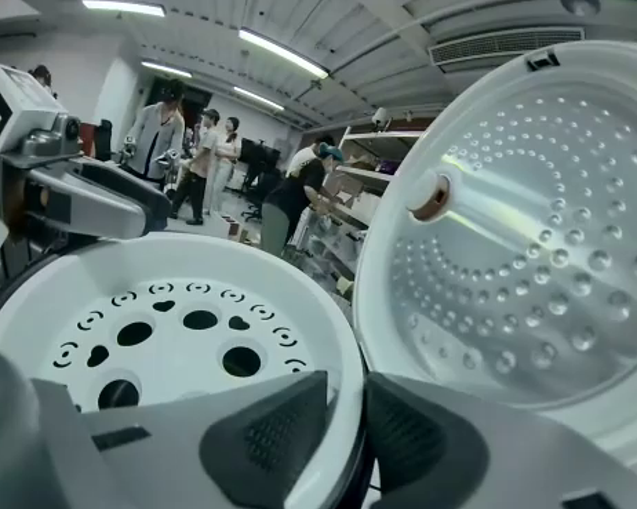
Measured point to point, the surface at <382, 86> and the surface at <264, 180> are 9.2 ft apart.
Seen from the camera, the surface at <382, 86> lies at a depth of 8.1 ft.
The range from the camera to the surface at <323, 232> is 7.9 ft.
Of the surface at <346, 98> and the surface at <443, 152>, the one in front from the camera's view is the surface at <443, 152>.
